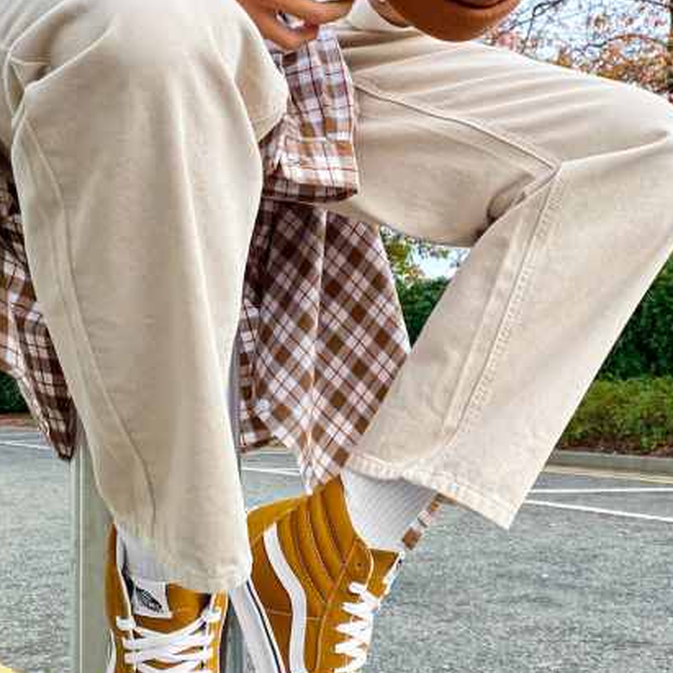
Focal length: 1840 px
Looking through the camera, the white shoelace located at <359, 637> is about 1.58 meters away.
